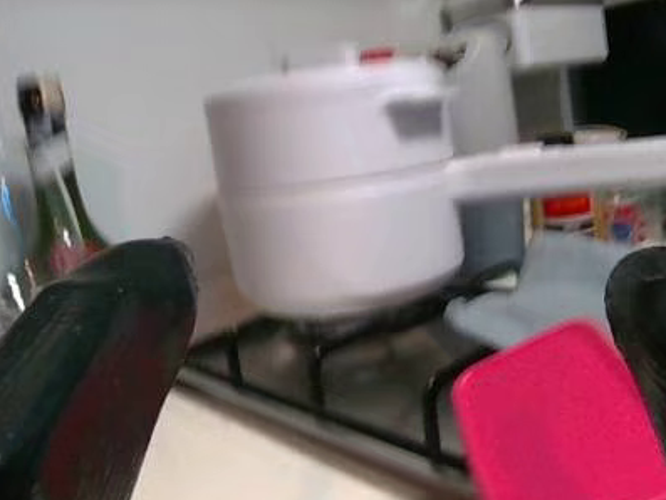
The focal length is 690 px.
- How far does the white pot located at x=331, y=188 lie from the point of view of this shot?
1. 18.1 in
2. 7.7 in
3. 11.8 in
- 1.
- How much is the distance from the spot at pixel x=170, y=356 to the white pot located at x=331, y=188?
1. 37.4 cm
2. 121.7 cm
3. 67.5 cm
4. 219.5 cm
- 1.
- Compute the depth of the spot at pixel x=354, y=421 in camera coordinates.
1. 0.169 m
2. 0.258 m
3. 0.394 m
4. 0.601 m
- 3.
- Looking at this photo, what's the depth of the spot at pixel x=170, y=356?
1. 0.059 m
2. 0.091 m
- 2.
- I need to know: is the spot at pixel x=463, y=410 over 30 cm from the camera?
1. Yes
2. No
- 2.
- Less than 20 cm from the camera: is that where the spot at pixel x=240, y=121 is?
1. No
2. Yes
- 1.
